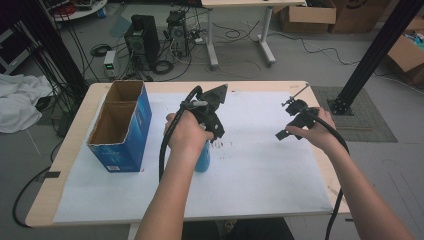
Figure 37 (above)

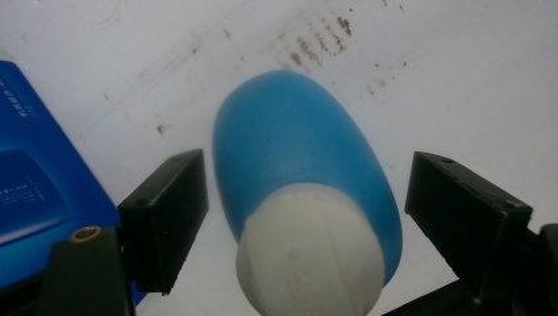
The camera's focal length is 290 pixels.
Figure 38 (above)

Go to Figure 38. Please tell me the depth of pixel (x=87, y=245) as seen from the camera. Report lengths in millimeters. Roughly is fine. 64 millimetres
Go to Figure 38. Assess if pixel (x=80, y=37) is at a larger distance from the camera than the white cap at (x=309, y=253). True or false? True
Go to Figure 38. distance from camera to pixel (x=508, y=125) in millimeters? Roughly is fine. 223 millimetres
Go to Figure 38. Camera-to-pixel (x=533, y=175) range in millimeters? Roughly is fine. 227 millimetres
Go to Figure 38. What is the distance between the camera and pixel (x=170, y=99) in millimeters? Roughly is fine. 251 millimetres
